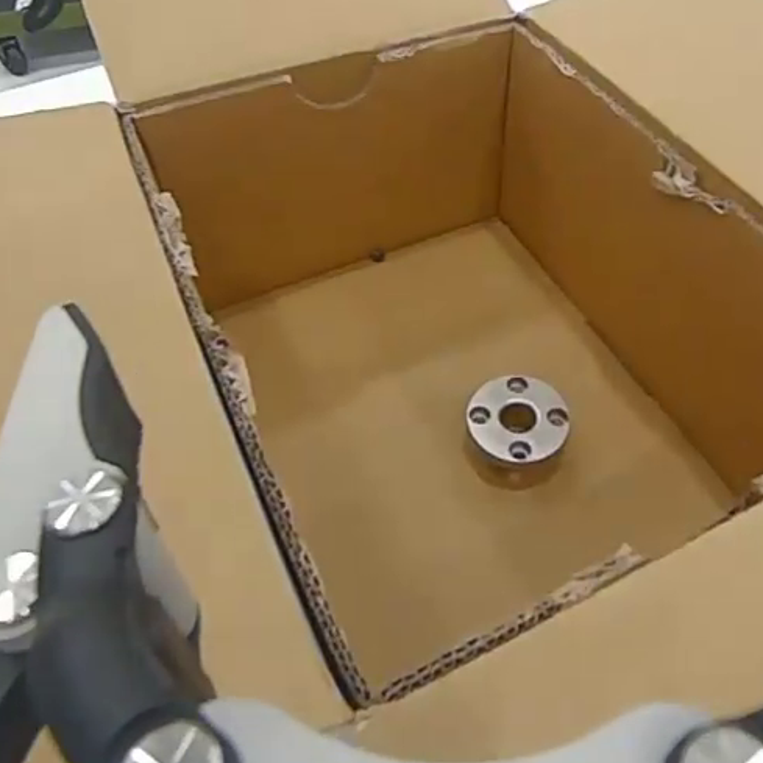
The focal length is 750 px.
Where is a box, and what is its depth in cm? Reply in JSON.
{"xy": [361, 194], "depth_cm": 46.9}
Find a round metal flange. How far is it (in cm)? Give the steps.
Pixel: (520, 422)
Edges: (465, 427), (570, 427)
Size in the image = 570 − 465 = 105 px
Physical size ≈ 5.5 cm
Depth = focal length × physical size ÷ size in the image = 750 × 5.5 ÷ 105 = 39.3 cm
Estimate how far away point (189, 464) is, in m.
0.23
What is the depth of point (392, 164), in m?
0.47
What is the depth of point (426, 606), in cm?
35.5
